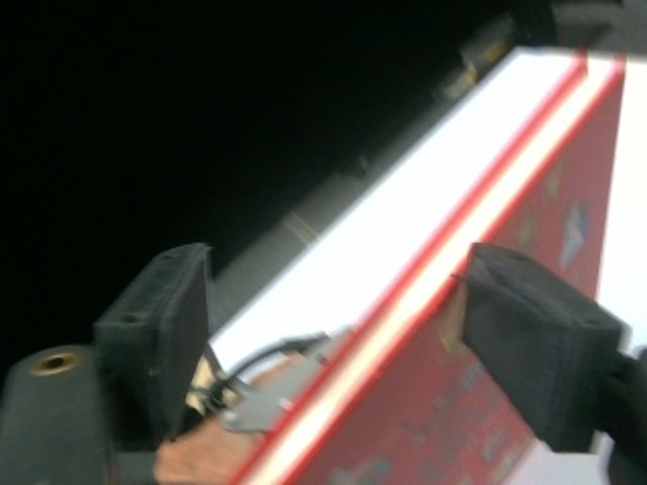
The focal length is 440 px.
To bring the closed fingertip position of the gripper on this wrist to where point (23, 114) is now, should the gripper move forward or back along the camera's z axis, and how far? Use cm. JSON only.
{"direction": "forward", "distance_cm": 70.3}

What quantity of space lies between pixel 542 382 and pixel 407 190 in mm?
435

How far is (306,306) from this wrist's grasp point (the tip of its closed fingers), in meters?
0.357

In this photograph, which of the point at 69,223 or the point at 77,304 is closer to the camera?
the point at 69,223

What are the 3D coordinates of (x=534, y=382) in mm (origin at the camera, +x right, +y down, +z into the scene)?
(36, 24, 77)

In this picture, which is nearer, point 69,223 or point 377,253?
point 377,253

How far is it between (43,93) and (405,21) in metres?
1.023

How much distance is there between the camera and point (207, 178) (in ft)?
3.683

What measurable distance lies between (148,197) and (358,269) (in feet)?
2.481

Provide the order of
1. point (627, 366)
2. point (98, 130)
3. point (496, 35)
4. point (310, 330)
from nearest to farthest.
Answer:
1. point (627, 366)
2. point (310, 330)
3. point (98, 130)
4. point (496, 35)

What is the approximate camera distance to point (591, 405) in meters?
0.072

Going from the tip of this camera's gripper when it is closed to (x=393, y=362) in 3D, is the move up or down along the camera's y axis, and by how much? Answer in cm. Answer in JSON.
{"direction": "down", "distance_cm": 2.0}

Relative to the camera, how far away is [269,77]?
1110 mm

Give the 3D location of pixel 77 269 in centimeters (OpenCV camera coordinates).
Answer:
(-58.9, 6.5, 101.6)

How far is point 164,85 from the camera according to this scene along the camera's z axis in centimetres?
95.6

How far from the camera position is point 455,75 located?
5.213ft

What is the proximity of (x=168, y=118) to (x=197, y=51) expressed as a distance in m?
0.162

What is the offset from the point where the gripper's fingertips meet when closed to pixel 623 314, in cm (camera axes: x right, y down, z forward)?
(20.5, 4.3, 20.2)

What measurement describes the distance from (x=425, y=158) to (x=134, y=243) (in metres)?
0.820

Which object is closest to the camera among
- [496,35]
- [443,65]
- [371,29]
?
[371,29]

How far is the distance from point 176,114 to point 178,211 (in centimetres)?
24.7

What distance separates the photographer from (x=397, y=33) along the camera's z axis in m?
1.336

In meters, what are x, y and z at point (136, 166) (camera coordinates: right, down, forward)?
(-0.434, -0.176, 0.993)

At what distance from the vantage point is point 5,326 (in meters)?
0.977

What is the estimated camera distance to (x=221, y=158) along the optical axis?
1.122m

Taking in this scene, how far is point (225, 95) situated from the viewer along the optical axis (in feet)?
3.459

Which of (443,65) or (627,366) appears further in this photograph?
(443,65)
